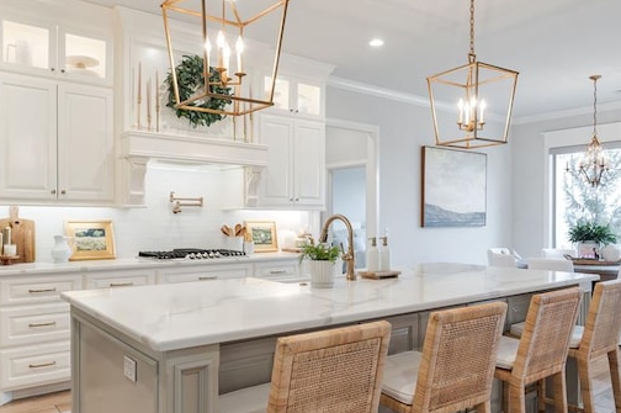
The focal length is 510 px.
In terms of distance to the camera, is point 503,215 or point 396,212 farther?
point 503,215

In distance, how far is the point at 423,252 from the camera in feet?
22.6

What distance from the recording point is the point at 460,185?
736cm

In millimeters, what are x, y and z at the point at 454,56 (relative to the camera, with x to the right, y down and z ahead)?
(1425, -1492, 5162)

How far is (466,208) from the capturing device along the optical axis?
7.44 meters

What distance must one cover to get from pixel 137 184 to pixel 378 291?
2.44m

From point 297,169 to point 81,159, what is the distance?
2.10m

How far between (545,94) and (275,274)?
434 cm

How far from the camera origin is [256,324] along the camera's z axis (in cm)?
172

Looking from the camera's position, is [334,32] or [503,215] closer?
[334,32]

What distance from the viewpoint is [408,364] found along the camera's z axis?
2251mm

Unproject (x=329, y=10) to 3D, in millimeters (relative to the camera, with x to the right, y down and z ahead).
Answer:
(147, -1529, 4045)

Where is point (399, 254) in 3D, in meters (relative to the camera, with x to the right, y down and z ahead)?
(1.15, 0.62, 6.61)

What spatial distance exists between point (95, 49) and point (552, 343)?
151 inches

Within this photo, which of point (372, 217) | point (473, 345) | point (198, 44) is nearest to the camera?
point (473, 345)

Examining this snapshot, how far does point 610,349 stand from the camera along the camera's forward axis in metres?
2.84

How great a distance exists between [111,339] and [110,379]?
0.59ft

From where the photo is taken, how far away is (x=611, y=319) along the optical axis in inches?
109

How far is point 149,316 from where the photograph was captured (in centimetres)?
182

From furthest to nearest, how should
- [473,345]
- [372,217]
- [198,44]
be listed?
[372,217] → [198,44] → [473,345]

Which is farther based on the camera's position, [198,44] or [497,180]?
[497,180]

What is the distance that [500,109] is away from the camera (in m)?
7.63

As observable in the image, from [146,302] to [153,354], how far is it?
1.62 ft
